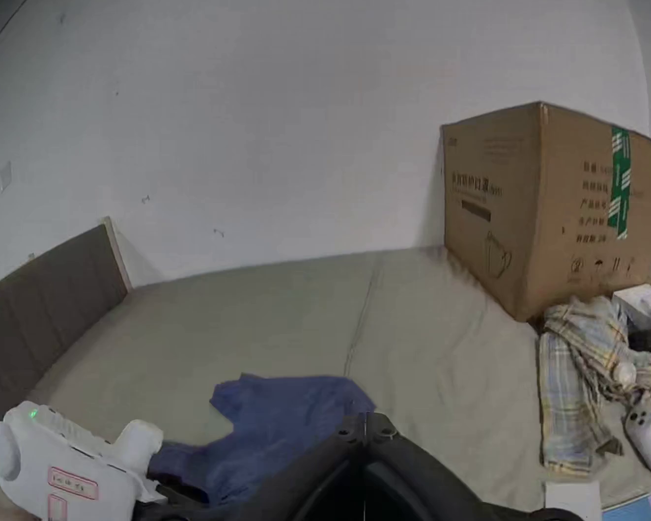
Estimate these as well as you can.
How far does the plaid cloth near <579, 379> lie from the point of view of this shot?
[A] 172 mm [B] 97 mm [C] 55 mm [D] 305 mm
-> [D] 305 mm
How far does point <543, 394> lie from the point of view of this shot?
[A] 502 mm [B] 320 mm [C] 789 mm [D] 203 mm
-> [B] 320 mm
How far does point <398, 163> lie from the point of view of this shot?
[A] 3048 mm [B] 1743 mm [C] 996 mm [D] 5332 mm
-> [C] 996 mm
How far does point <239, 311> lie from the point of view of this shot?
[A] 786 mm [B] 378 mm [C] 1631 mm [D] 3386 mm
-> [A] 786 mm
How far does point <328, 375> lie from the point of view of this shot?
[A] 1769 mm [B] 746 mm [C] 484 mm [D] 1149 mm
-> [C] 484 mm
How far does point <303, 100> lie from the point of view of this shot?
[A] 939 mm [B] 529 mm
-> [A] 939 mm
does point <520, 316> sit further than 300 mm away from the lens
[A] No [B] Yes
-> [B] Yes
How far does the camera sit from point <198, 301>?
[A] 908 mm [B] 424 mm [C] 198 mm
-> [A] 908 mm
